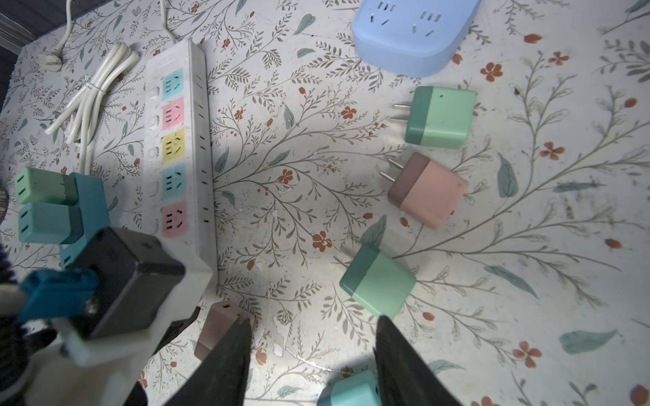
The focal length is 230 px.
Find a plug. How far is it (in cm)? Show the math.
Pixel: (427, 189)
Opposite edges: (404, 211), (435, 162)
Span in the image = √((435 − 404)² + (211 − 162)²) = 58 px
True span ≈ 4.3 cm
Distance from the camera = focal length × true span ÷ span in the image = 230 × 4.3 ÷ 58 = 17.1 cm
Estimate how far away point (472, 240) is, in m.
0.181
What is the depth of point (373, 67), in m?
0.239
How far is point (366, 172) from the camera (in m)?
0.219
